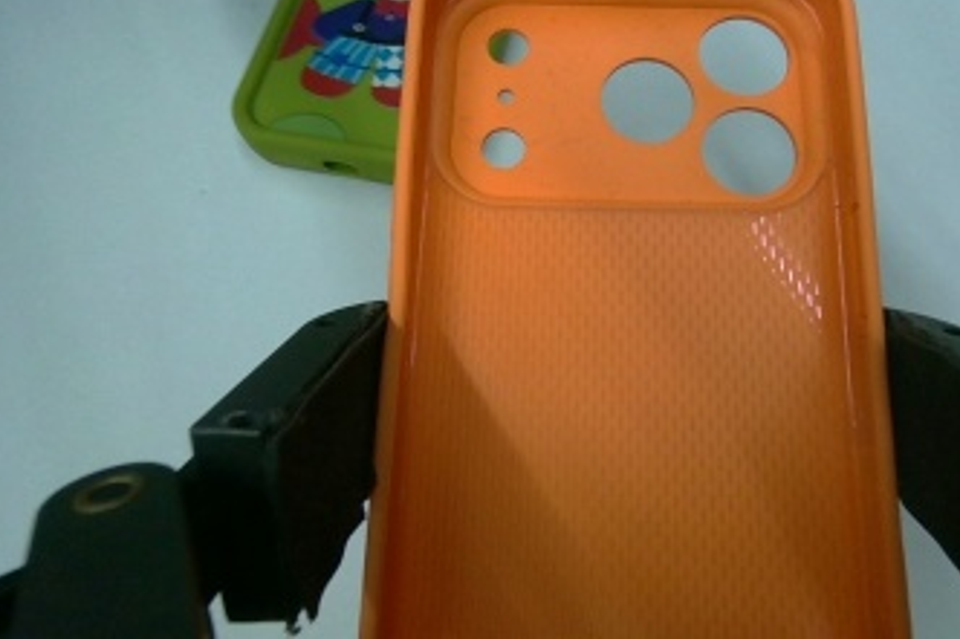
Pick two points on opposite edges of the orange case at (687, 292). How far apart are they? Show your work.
Actual span ≈ 6.6 cm
Edge pixels: (391, 292), (877, 292)
Span in the image = 877 - 391 = 486 px
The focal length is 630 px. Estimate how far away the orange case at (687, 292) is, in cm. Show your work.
Distance from the camera = focal length × actual span / span in the image = 630 × 6.6 / 486 = 8.6 cm
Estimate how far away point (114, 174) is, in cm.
20.0
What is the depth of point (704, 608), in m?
0.081
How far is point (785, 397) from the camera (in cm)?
8.7
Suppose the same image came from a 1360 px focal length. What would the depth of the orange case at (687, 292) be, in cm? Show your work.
Distance from the camera = focal length × actual span / span in the image = 1360 × 6.6 / 486 = 18.5 cm
